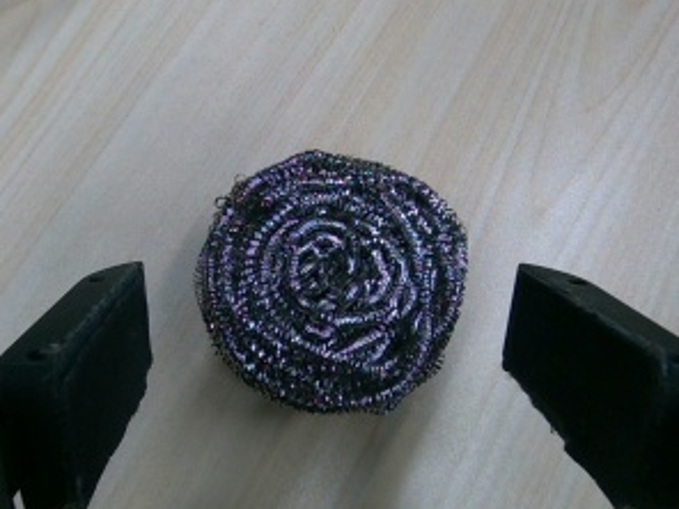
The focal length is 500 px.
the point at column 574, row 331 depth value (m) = 0.08
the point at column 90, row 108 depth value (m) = 0.14
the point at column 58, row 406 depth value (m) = 0.06
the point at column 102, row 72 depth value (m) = 0.14
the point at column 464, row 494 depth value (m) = 0.13
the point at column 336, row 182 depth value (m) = 0.11
